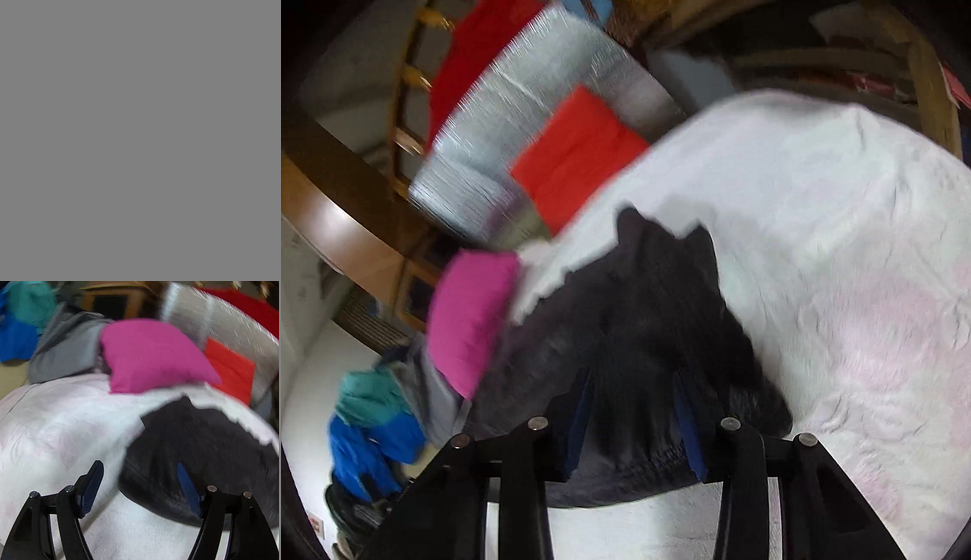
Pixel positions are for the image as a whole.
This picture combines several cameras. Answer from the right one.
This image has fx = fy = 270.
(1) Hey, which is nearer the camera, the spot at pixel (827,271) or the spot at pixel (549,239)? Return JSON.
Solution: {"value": "spot at pixel (827,271)"}
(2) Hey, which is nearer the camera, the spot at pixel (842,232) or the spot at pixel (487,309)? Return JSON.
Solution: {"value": "spot at pixel (842,232)"}
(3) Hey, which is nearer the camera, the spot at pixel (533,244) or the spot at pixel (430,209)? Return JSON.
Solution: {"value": "spot at pixel (533,244)"}
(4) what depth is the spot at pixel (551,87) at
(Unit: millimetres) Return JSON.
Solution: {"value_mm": 646}
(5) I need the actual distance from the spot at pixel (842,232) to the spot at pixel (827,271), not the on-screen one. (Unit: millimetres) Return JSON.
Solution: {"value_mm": 36}
